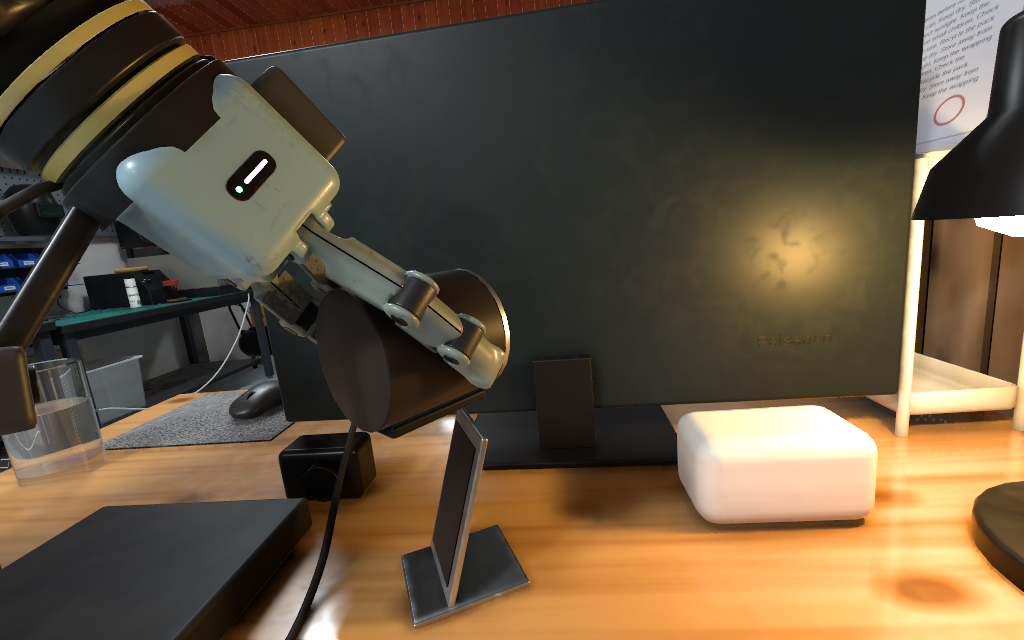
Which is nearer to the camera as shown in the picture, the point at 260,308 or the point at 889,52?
the point at 889,52

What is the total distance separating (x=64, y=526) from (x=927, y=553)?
0.732m

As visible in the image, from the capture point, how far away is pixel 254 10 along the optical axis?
123.35 inches

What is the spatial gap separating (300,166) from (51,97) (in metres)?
0.060

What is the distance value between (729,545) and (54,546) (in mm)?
522

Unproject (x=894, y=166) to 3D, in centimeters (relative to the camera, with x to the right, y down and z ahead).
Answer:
(34.5, -13.8, 39.5)

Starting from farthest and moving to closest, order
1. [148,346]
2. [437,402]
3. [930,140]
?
[148,346], [930,140], [437,402]

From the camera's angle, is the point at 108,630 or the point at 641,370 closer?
the point at 108,630

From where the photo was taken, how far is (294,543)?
0.360 meters

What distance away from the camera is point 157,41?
0.420 ft

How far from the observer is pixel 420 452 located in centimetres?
51.1

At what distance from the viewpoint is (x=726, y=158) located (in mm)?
409

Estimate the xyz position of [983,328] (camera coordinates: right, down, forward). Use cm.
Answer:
(59.6, 1.1, 55.4)

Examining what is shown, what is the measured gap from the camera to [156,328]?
3.530 meters

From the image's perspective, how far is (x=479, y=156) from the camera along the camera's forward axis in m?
0.434

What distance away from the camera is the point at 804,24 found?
38.2 cm

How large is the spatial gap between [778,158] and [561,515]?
1.235 ft

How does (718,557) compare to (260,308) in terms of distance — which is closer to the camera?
(718,557)

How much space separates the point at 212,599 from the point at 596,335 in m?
0.367

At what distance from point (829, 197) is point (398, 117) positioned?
41.7 centimetres

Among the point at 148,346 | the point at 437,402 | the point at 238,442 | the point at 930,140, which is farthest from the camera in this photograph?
the point at 148,346

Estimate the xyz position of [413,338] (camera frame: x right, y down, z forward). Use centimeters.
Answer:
(-4.3, 0.8, 19.2)

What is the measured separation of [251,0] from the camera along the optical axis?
9.875 ft
